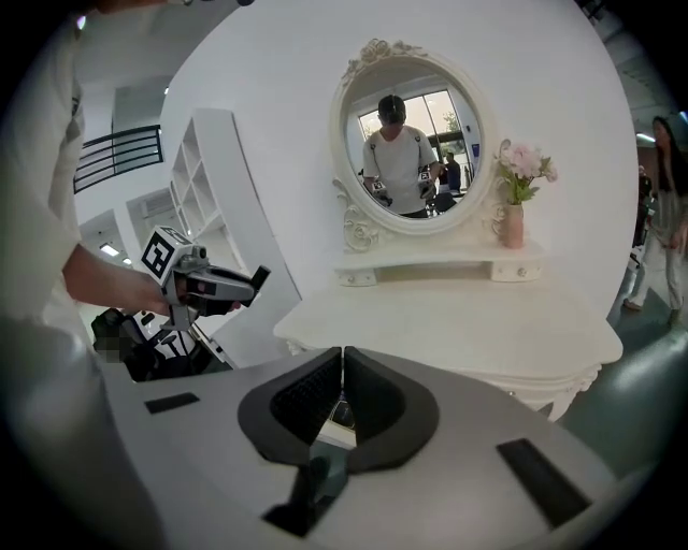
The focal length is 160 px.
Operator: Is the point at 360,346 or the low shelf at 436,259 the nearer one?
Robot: The point at 360,346
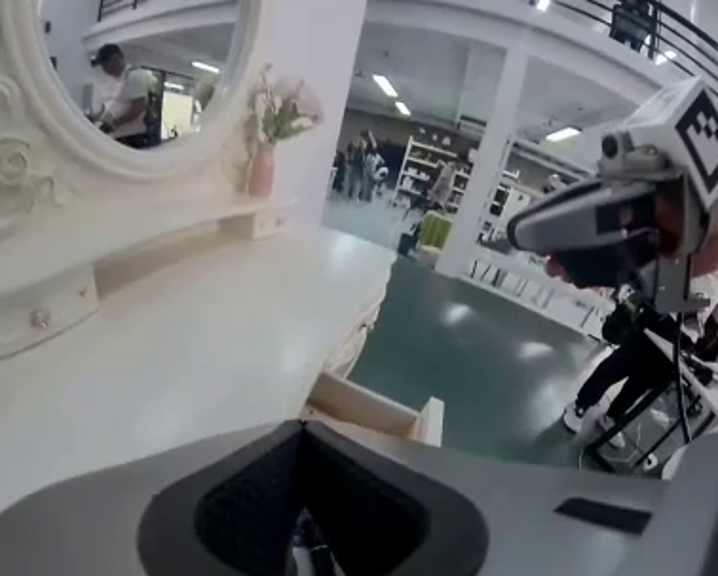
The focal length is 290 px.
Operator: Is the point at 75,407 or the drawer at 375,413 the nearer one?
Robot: The point at 75,407
